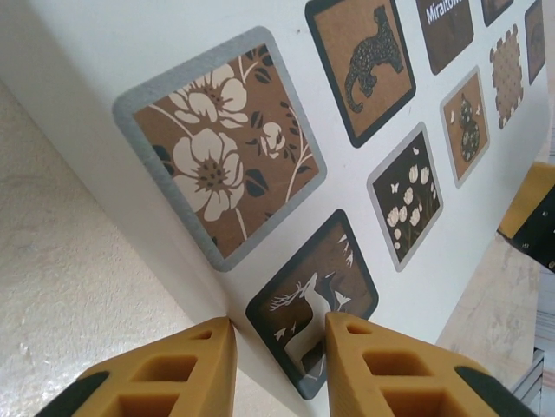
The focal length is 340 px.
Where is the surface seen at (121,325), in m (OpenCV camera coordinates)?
(-0.063, 0.050, 0.140)

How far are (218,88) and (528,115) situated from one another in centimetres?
19.5

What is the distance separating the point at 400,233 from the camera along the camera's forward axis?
0.367 feet

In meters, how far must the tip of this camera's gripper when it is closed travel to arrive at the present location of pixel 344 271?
0.03

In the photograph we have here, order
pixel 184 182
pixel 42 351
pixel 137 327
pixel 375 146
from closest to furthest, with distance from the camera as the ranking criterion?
1. pixel 184 182
2. pixel 375 146
3. pixel 42 351
4. pixel 137 327

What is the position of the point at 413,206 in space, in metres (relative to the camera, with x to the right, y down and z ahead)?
(0.048, 0.000, 0.116)

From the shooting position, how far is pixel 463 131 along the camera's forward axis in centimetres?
13.6

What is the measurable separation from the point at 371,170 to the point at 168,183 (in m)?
0.06

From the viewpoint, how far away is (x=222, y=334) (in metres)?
0.08

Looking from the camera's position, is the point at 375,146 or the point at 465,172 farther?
the point at 465,172

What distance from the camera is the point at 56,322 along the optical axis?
0.12 meters

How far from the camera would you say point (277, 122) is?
7.6cm

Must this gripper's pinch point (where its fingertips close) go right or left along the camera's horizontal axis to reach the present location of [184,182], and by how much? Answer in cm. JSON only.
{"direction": "left", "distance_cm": 1.8}

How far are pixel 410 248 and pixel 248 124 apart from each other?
7.7 centimetres

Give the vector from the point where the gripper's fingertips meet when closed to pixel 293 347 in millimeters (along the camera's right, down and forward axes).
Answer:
(4, 1, -9)

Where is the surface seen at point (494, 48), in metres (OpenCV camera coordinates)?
(0.098, -0.070, 0.148)

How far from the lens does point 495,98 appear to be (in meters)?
0.15

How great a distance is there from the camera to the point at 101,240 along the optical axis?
13.3cm

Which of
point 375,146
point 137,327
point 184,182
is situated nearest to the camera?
point 184,182

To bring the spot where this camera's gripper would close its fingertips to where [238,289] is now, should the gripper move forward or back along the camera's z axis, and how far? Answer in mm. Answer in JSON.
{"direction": "back", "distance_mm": 21}

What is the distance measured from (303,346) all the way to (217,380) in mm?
28

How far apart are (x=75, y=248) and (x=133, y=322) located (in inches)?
1.59

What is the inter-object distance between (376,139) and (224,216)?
0.06m

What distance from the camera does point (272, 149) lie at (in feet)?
0.25

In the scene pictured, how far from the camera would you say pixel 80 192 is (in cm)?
12.7

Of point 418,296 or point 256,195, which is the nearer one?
point 256,195

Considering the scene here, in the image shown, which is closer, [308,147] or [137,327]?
[308,147]
